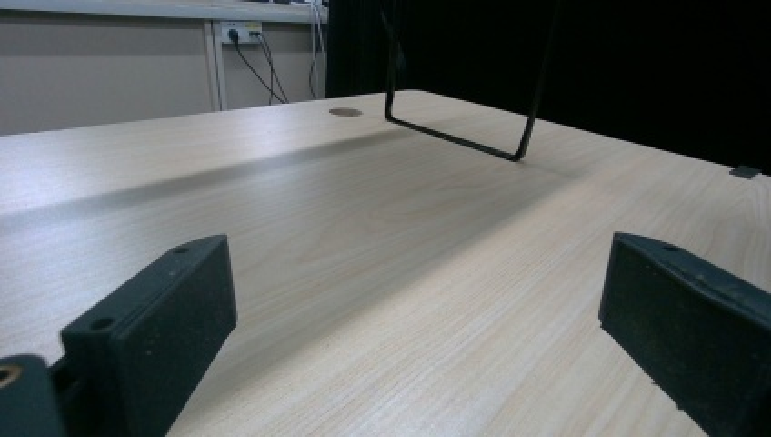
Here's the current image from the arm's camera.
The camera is 0.137m above the work surface.
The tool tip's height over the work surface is 0.078m.
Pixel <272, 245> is 0.000m above the work surface.
